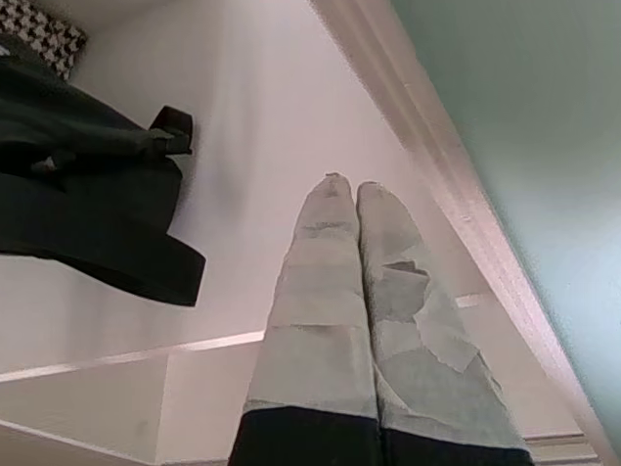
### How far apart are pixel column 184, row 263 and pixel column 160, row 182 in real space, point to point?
0.144 meters

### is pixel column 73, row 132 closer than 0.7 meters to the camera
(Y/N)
Y

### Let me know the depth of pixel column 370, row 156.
0.526 meters

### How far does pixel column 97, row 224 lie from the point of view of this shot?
0.420 meters

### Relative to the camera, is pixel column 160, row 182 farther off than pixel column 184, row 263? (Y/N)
Y

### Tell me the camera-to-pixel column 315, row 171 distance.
0.547 meters

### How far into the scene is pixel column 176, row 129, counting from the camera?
0.626 meters

